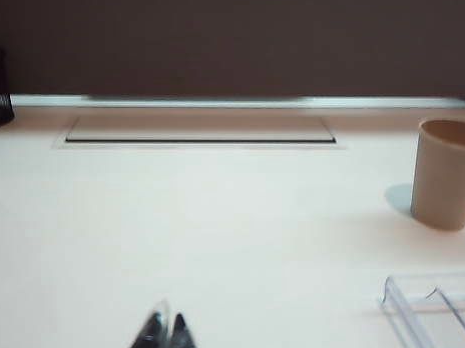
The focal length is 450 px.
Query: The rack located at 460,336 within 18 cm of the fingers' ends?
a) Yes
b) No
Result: b
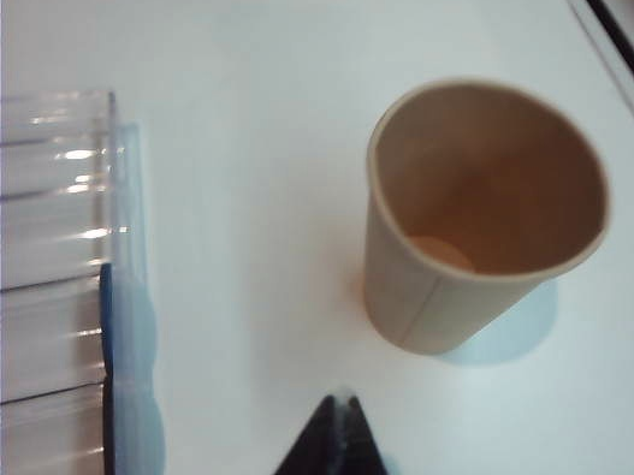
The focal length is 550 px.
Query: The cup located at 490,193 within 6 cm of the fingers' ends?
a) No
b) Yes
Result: a
